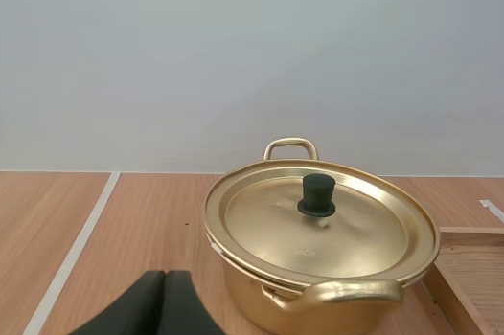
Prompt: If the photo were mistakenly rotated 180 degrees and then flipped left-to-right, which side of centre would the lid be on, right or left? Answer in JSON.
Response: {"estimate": "right"}

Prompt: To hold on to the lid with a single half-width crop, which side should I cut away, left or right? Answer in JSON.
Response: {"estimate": "left"}

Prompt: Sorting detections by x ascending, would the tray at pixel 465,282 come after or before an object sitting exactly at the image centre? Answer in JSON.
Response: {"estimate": "after"}

